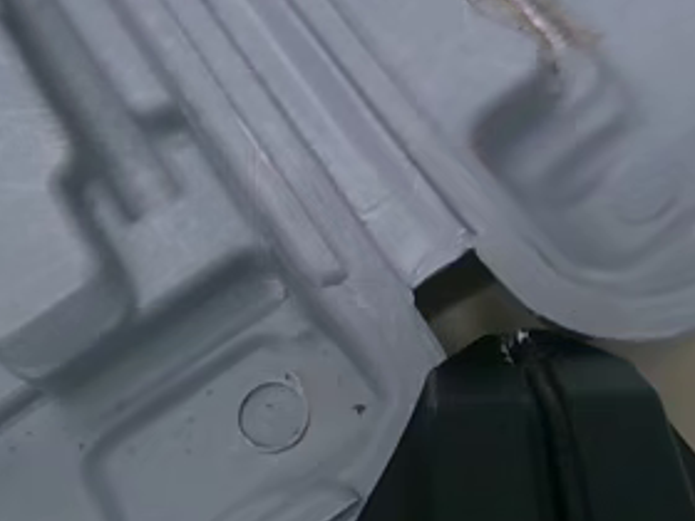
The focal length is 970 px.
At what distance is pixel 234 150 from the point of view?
0.362ft

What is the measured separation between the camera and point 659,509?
64mm

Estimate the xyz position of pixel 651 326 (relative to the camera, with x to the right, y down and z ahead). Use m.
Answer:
(0.030, 0.007, 0.094)

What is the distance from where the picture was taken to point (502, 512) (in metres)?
0.064

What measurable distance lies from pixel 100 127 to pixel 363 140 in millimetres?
35

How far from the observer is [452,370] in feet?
0.261

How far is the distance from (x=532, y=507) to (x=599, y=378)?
0.017m

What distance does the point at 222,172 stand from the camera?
0.367 ft

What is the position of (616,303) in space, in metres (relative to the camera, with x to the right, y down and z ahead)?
(0.027, 0.004, 0.094)

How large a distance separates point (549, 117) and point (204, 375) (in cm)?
4.8

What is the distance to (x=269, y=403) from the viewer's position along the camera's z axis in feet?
0.346

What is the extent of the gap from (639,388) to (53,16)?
90 millimetres

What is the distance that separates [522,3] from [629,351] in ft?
0.137

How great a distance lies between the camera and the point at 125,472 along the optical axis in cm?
10.9

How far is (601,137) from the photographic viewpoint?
4.25 inches

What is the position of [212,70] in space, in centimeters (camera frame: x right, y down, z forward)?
(-1.5, -2.2, 11.4)

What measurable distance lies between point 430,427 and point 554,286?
0.028m

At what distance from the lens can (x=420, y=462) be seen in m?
0.069
